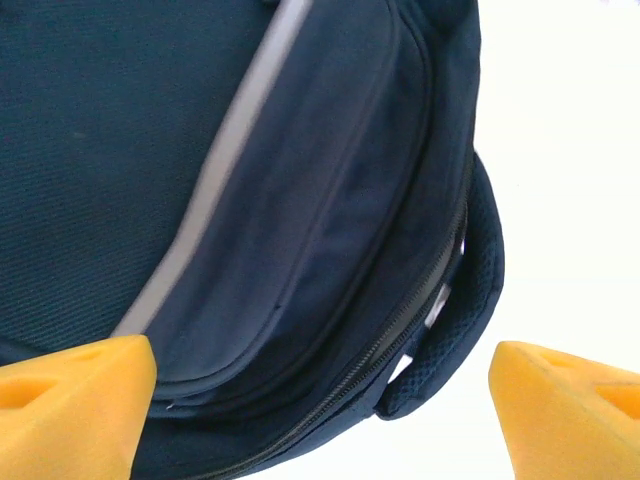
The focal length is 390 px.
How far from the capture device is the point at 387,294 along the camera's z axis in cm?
18.3

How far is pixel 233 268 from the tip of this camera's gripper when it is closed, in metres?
0.084

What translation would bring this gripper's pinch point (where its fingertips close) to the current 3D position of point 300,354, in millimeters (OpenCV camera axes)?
(-9, 24, 87)

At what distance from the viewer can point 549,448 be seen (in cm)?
7.2

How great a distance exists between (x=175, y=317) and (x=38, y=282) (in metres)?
0.052

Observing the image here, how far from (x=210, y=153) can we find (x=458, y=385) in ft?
0.672

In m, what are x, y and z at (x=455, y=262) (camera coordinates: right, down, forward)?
(0.070, 0.012, 0.198)

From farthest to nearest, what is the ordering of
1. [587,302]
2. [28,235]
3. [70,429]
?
1. [587,302]
2. [28,235]
3. [70,429]

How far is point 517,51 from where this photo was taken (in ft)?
0.973

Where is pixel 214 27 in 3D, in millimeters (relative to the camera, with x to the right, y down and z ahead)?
(-48, -99, 181)

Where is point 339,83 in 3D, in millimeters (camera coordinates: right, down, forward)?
(10, -75, 187)

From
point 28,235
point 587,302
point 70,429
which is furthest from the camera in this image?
point 587,302

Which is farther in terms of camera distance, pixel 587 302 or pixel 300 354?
pixel 587 302

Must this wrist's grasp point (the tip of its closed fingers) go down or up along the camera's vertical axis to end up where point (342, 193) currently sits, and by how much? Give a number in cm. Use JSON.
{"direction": "up", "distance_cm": 5.1}

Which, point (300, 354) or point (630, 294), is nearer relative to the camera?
point (300, 354)

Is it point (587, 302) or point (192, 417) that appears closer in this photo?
point (192, 417)

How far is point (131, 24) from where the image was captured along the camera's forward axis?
0.562 ft

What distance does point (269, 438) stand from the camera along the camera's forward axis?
0.525 ft

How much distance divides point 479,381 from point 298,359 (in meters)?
0.139

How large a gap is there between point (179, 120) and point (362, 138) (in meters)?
0.084

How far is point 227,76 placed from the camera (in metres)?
0.179

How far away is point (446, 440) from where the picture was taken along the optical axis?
0.241m

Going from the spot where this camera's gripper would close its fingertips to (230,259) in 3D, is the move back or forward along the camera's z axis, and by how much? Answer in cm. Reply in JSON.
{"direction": "forward", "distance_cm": 7.3}

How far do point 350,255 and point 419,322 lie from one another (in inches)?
1.76

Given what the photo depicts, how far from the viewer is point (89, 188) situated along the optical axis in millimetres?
156

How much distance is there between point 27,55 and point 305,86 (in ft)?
0.380

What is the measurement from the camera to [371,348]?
0.560ft
